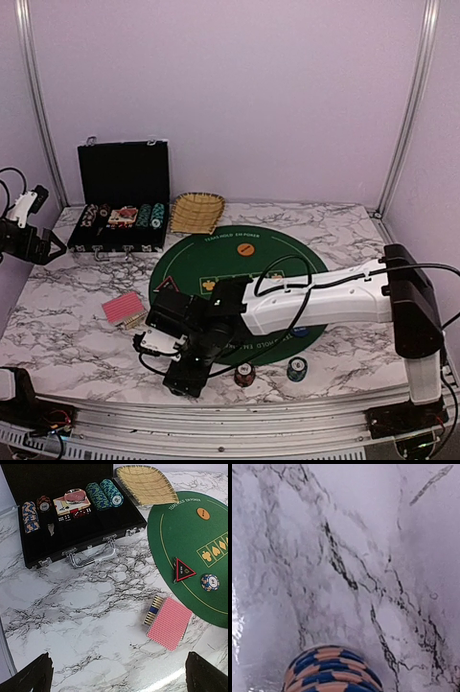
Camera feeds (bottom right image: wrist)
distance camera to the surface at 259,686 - 13.2 cm.
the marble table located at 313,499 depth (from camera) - 12.6 cm.
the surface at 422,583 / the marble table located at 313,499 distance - 5.9 cm.
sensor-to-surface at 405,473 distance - 12.9 cm.
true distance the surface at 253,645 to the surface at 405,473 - 10.0 cm.
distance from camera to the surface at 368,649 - 13.5 cm.
